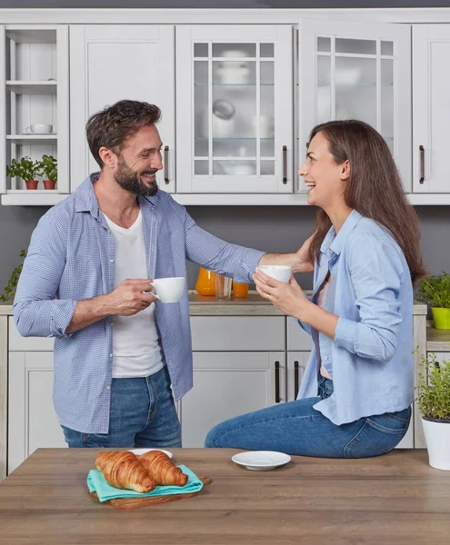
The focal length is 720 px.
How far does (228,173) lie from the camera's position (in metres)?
3.29

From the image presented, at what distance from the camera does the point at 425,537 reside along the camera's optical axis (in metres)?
1.07

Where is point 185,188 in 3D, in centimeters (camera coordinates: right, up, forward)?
(-18, 38, 328)

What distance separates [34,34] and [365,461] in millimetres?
2716

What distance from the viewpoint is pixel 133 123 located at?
2.07 meters

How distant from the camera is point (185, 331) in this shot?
215cm

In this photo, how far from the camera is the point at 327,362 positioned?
5.43 feet

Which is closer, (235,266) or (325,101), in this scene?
(235,266)

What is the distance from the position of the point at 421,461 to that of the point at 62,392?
101 centimetres

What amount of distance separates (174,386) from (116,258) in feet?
1.31

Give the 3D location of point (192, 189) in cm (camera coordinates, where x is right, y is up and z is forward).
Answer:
(-15, 38, 328)

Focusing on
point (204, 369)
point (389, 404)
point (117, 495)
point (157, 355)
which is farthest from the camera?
point (204, 369)

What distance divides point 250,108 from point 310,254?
1.33 m

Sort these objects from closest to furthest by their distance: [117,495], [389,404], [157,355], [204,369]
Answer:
1. [117,495]
2. [389,404]
3. [157,355]
4. [204,369]

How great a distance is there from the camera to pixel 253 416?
162 cm

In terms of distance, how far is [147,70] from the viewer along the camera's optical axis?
326 cm

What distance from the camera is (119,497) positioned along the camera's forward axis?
1.21 meters

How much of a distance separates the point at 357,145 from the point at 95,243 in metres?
0.76

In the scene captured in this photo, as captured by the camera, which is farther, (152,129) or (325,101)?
(325,101)

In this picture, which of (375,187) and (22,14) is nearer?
(375,187)

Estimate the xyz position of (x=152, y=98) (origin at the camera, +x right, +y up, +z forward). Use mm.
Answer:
(-329, 789, 3273)

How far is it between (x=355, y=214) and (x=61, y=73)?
205 cm

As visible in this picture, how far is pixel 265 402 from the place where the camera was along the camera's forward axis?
3.13m
